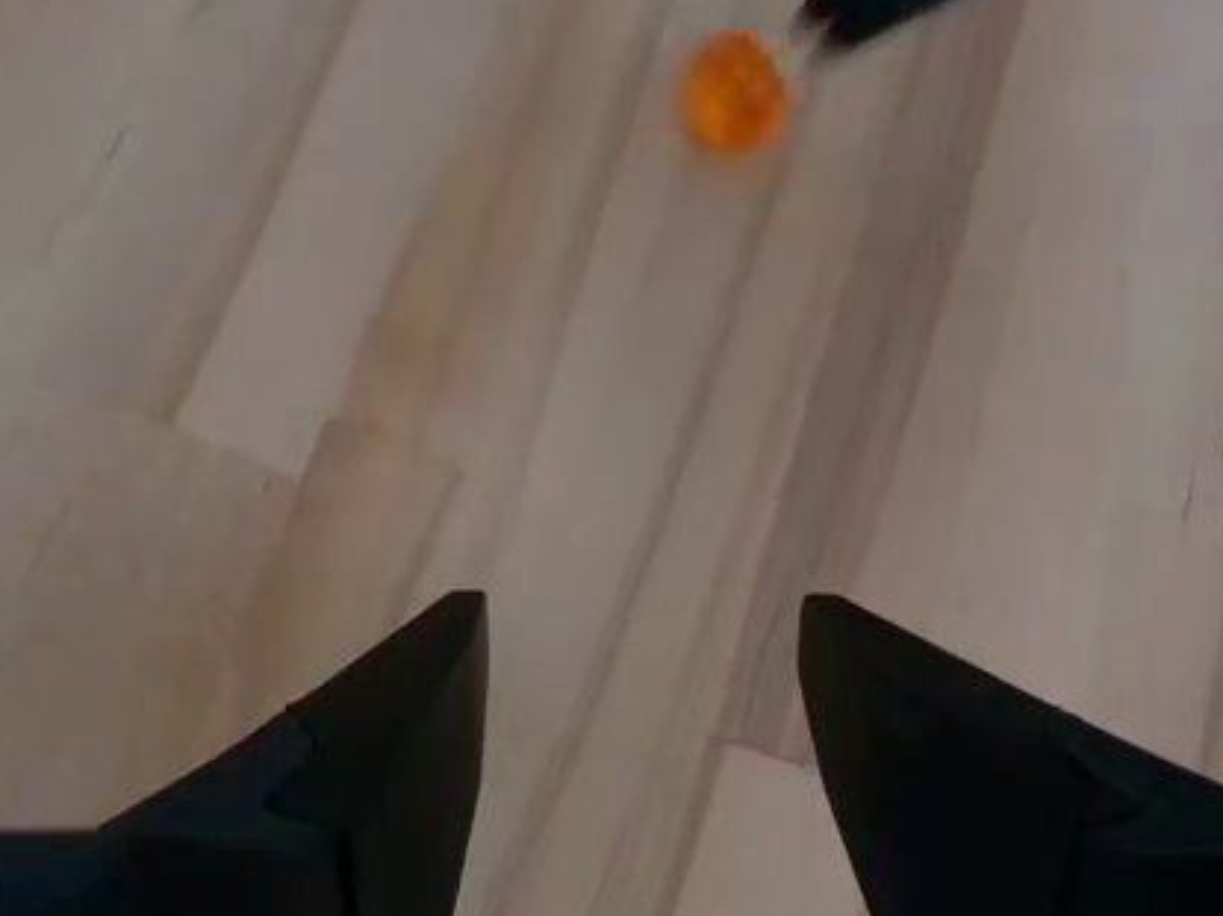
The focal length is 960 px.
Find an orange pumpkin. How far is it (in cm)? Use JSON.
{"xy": [735, 83], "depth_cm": 19.9}
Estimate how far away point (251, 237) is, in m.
0.166
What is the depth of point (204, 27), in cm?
16.6
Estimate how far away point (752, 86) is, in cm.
20.0
